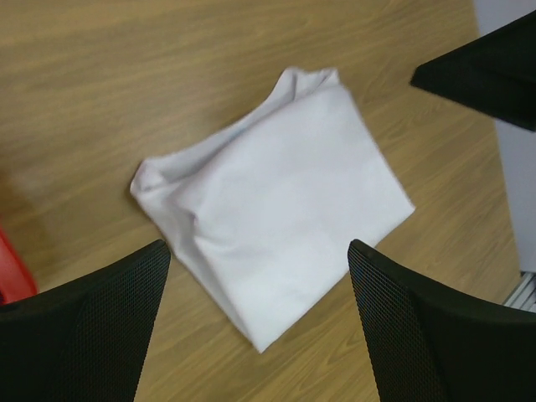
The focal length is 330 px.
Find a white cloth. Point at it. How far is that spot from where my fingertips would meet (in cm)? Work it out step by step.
Where the fingertips would meet: pixel (256, 246), depth: about 14.9 cm
White cloth: pixel (261, 207), depth: about 29.7 cm
Forward = object depth - fingertip depth = 29.7 - 14.9 = 14.8 cm
Right of the fingertips: about -0.1 cm
Down from the fingertips: about -1.7 cm
Distance = sqrt(forward^2 + right^2 + down^2) = sqrt(14.8^2 + (-0.1)^2 + (-1.7)^2) = 14.9 cm
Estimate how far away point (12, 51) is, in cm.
22.5
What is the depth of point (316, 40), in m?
0.363
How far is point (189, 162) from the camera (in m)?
0.294
